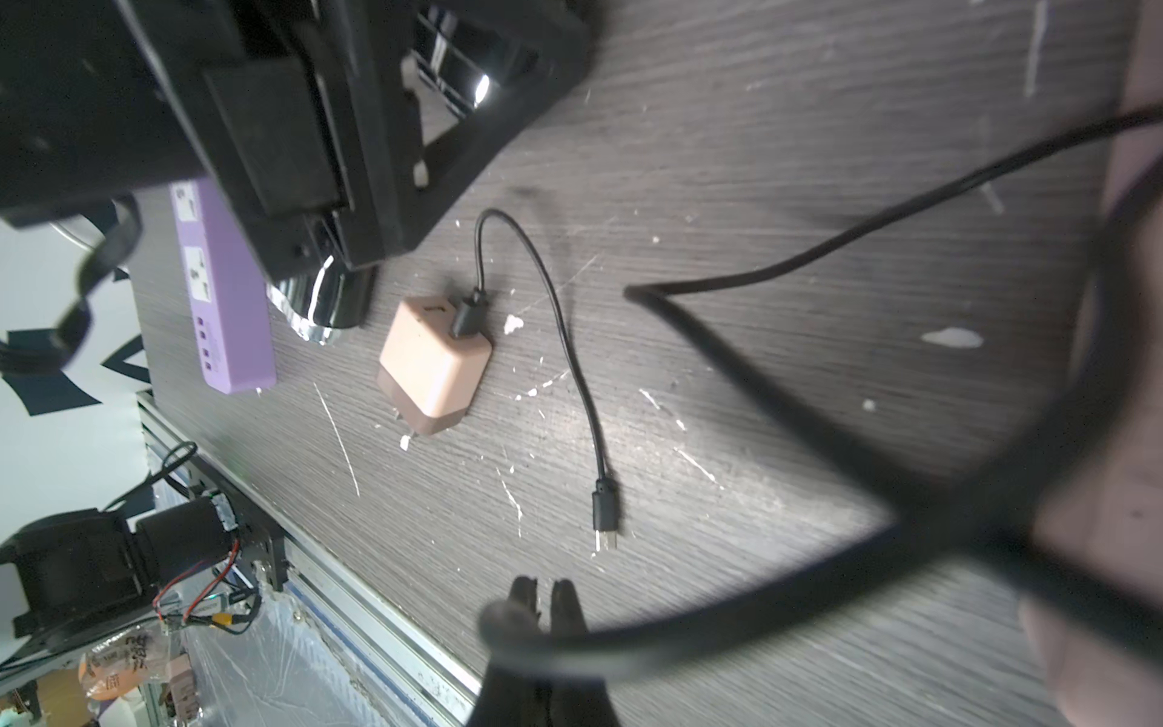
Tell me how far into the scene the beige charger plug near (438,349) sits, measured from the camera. Around 16.6 centimetres.
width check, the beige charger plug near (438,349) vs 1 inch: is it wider yep
